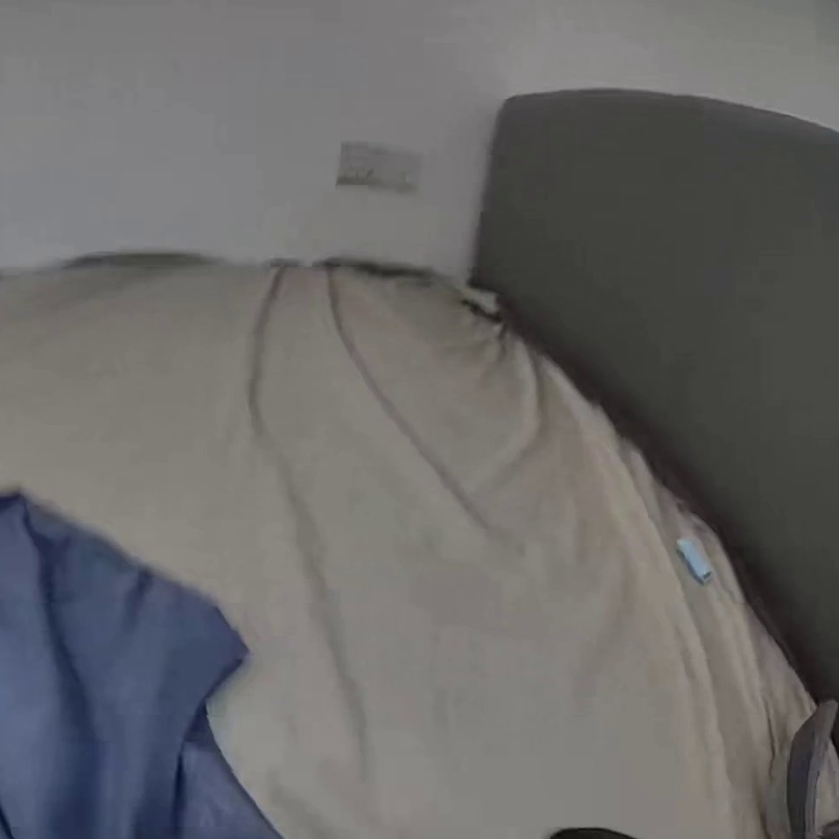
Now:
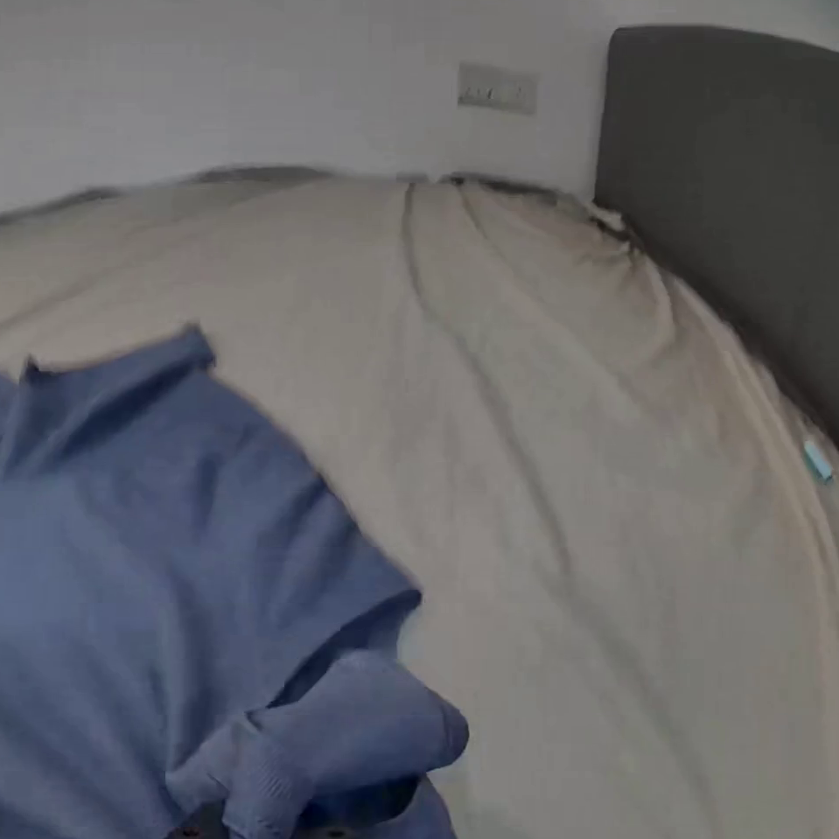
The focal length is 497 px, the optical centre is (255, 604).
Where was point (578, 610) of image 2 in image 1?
[372, 800]
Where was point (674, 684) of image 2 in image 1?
out of view
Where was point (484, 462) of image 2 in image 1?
[283, 626]
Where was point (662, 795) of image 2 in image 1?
out of view
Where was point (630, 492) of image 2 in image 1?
[455, 642]
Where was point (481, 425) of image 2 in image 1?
[288, 578]
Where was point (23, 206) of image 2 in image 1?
out of view
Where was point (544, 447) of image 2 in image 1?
[358, 598]
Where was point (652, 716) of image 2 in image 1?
out of view
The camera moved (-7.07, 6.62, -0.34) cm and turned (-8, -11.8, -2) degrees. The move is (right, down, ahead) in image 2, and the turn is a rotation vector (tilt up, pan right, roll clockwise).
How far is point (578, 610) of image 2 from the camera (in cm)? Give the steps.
Match in image 1: (372, 800)
Lens distortion: too large to triangulate
Estimated depth ≈ 23.3 cm
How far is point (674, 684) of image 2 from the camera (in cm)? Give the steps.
Match in image 1: out of view, so can't triangulate
Estimated depth ≈ 20.3 cm
